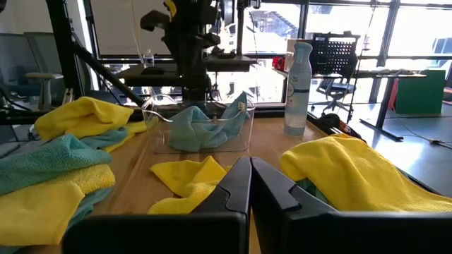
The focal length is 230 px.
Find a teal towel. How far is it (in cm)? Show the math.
Location: (65, 154)
Endpoints: (45, 144), (55, 176)
Apparent size = √((55 − 45)² + (176 − 144)²) = 34 px
Physical size ≈ 5.0 cm
Distance = focal length × physical size ÷ apparent size = 230 × 5.0 ÷ 34 = 33.8 cm
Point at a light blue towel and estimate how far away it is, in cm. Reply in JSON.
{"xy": [196, 134], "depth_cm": 51.5}
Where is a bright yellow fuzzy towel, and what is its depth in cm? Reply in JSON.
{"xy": [191, 177], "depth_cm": 41.7}
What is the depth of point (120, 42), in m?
3.221
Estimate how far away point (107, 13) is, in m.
3.078
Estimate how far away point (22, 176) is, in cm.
31.3
